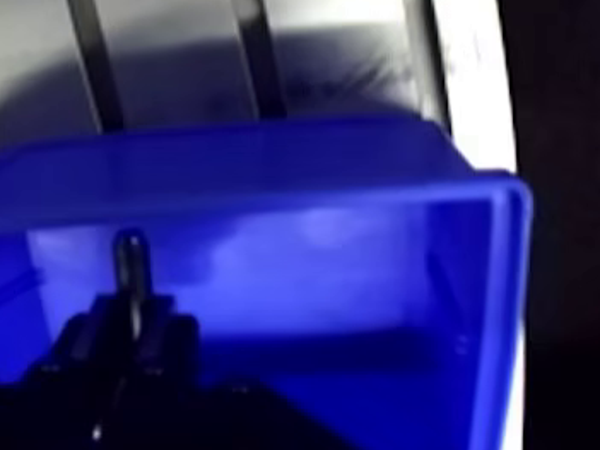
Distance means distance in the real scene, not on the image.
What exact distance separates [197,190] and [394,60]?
8.8cm

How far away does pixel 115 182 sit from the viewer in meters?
0.147

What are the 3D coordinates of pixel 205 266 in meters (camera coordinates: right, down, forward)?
(-0.031, 0.014, 0.218)

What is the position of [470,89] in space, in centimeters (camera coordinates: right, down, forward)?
(5.3, -4.2, 19.6)

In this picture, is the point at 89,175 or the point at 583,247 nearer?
the point at 89,175

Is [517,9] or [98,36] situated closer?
[98,36]

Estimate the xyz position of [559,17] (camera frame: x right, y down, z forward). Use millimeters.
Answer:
(466, -370, 1063)

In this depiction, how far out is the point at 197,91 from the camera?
0.197 metres

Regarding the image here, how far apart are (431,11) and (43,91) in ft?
0.408

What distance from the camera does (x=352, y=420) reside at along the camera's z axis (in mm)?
206

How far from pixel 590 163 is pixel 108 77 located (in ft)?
3.749

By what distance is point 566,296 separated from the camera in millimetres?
1263

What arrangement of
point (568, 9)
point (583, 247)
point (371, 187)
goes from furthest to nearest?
point (583, 247) > point (568, 9) > point (371, 187)

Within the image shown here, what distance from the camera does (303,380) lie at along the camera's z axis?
0.750ft

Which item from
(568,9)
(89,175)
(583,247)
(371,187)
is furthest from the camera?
(583,247)

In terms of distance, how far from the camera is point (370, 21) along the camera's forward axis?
7.46 inches

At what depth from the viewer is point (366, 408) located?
210 millimetres

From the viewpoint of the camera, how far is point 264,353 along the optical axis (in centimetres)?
23.0

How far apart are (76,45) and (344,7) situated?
0.083m

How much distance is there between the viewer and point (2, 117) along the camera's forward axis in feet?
0.650

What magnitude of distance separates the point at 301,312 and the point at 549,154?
1050 millimetres

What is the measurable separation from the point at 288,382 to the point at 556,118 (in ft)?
3.440

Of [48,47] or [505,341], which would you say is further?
[48,47]
